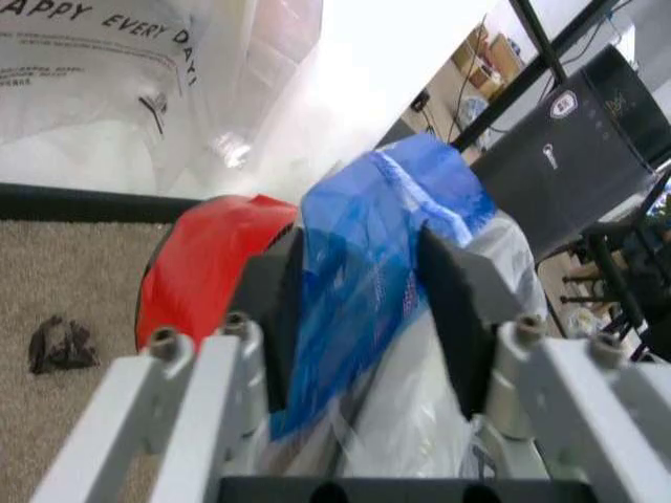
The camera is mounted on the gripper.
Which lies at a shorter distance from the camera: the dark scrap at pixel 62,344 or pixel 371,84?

The dark scrap at pixel 62,344

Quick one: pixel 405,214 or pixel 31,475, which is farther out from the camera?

Pixel 31,475

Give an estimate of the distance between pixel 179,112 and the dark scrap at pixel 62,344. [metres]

0.263 m

